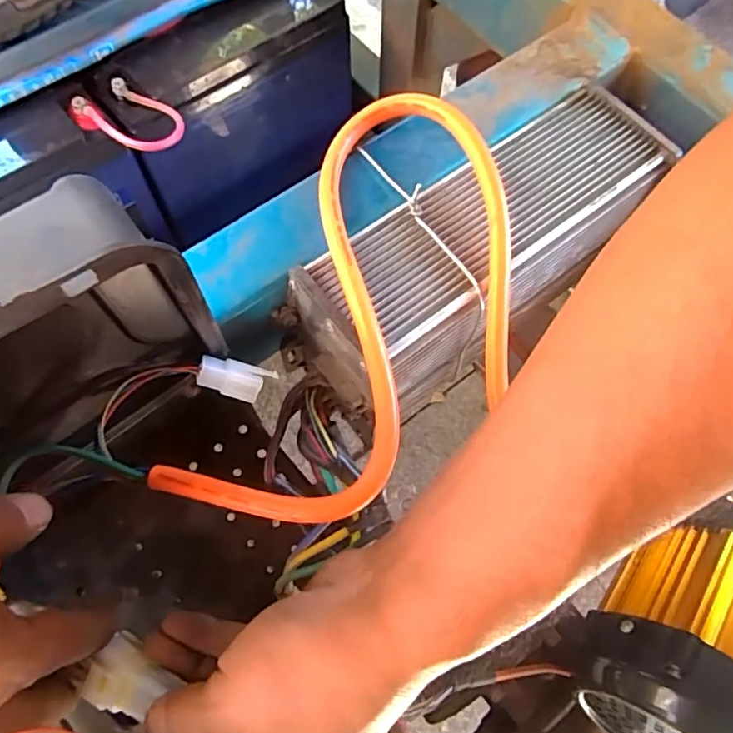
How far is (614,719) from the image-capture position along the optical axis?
0.384 metres

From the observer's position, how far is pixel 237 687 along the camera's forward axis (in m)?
0.185

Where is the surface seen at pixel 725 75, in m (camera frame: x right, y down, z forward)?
(0.227, -0.182, 0.369)

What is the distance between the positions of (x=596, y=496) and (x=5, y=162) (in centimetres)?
47.3

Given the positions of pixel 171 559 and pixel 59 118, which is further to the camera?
pixel 59 118

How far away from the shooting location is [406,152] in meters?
0.338

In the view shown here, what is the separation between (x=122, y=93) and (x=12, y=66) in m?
0.078

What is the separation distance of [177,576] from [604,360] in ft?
0.899

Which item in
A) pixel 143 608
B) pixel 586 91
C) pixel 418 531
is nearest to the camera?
pixel 418 531

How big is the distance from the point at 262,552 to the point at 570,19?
40.2 cm

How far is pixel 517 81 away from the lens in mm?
363

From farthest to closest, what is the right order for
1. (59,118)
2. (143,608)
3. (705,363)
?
(59,118)
(143,608)
(705,363)

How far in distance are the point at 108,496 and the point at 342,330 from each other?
18.5cm

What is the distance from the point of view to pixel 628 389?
161 mm

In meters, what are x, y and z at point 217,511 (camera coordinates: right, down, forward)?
(-0.092, 0.090, 0.342)

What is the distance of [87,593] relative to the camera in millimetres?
318

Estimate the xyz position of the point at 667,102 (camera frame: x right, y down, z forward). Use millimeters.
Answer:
(198, -172, 383)

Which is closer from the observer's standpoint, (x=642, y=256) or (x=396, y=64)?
(x=642, y=256)

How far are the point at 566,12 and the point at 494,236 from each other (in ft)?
0.716

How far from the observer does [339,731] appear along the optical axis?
18.0 cm

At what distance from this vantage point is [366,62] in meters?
0.626

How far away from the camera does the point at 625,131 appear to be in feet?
1.126

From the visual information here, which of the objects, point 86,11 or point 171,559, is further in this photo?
point 86,11
